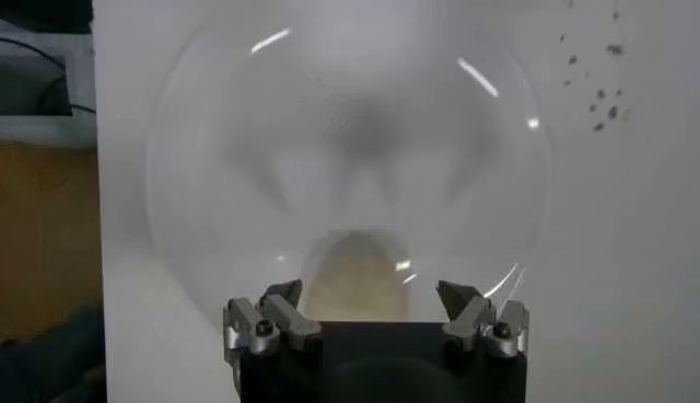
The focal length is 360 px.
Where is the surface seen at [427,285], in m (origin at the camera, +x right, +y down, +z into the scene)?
(0.063, 0.069, 0.315)

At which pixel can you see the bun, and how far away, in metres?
(348, 274), 0.308 metres

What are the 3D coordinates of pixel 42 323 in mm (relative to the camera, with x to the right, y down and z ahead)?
(-901, 339, 1039)

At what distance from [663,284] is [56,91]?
1178 millimetres

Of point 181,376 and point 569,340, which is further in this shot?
point 569,340

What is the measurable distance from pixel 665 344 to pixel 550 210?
170 millimetres

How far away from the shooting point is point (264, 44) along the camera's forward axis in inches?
11.30

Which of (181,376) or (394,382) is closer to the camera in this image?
(394,382)

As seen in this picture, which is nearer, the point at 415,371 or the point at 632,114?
the point at 415,371

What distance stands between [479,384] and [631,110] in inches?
12.51

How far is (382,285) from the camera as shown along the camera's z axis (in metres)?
0.31

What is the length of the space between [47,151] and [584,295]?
130.3cm

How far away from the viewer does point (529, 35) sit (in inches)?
12.34

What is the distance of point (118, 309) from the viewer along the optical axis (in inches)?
11.62

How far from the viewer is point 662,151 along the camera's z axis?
0.33 meters

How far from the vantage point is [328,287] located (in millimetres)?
307

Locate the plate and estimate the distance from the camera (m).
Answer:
(219, 164), 0.293 m

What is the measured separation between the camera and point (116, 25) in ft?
0.95

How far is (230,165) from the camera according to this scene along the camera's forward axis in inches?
11.66
